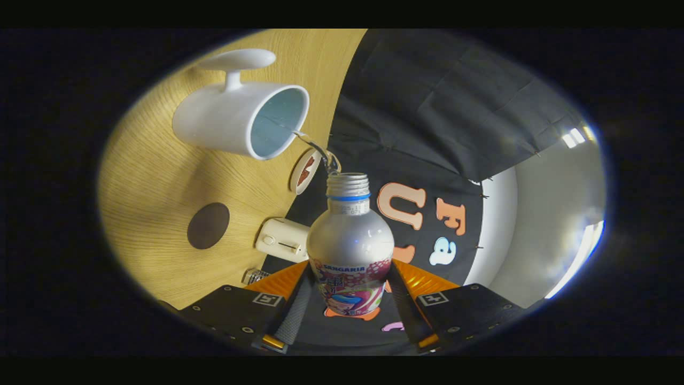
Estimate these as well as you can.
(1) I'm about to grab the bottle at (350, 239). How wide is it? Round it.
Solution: 6 cm
